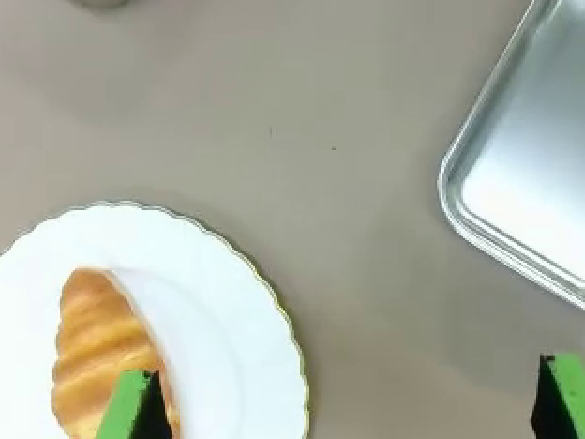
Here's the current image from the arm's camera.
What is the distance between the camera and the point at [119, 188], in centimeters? The point at [119, 188] sits about 39.8 cm away.
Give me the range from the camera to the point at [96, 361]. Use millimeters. Somewhere near 356 mm.
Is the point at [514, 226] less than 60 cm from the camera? yes
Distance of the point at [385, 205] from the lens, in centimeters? It's about 37.2 cm away.
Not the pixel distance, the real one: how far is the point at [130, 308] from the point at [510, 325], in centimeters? Approximately 21.5 cm.
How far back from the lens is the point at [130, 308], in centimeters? The camera is 38.1 cm from the point at [130, 308].
